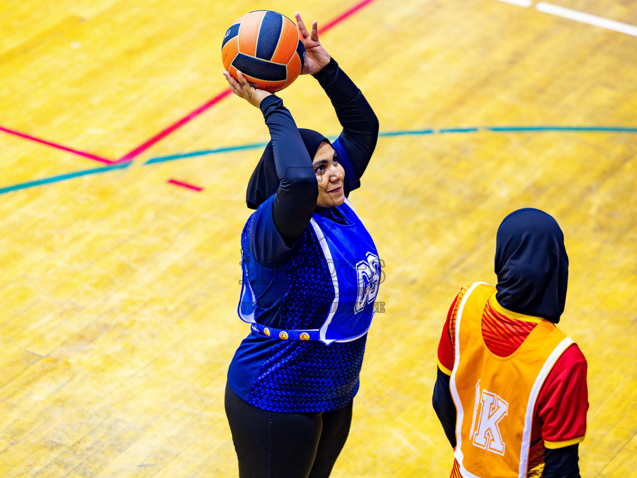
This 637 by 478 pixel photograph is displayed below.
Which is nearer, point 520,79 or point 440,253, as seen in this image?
point 440,253

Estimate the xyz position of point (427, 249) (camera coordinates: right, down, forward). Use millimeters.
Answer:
(678, 67, 9886)

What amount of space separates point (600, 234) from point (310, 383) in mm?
5213

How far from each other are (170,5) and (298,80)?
269 cm

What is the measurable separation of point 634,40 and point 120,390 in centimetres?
763

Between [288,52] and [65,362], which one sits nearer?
[288,52]

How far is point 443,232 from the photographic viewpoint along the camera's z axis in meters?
10.1

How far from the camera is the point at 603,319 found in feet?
29.2

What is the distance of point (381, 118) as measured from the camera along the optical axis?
12.3 meters

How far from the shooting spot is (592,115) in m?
12.2

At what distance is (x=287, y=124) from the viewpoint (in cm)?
494

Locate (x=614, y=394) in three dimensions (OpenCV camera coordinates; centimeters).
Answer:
(149, 78, 801)

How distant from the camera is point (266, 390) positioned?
516 cm

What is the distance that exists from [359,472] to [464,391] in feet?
8.27

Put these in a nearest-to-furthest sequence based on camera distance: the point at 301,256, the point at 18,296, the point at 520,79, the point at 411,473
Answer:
the point at 301,256, the point at 411,473, the point at 18,296, the point at 520,79

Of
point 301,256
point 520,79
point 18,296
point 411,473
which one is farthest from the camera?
point 520,79

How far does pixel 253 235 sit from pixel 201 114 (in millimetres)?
7658

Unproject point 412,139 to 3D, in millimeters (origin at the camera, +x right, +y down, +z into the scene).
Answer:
(694, -735, 11777)

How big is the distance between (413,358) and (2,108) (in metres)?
5.26

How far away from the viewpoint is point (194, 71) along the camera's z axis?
13395 mm

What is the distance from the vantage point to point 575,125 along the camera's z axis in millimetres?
11969

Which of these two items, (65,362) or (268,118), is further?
(65,362)

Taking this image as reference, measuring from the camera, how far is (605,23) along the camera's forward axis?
578 inches
